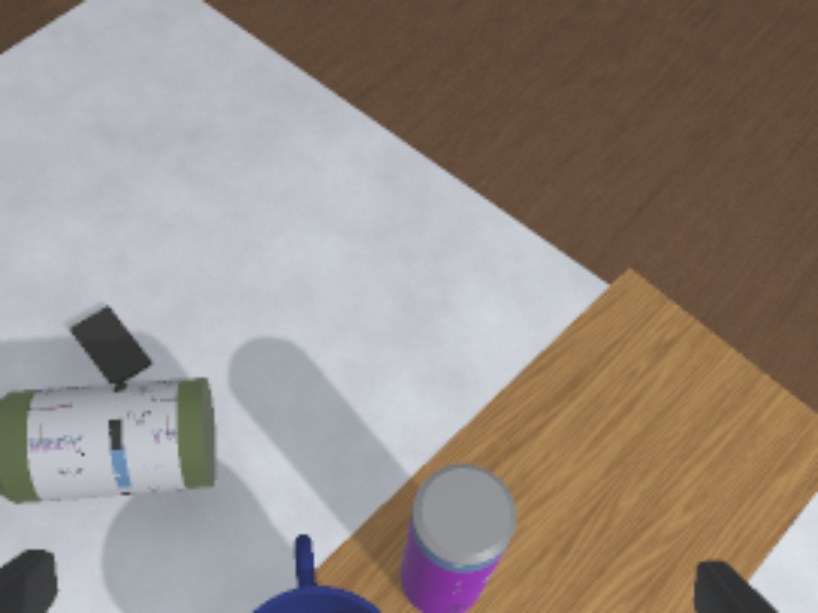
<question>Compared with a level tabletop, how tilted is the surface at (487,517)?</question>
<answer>around 0°</answer>
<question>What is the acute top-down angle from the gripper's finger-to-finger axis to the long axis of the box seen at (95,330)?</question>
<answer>around 49°</answer>
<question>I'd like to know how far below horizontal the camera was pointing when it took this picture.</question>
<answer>around 59°</answer>
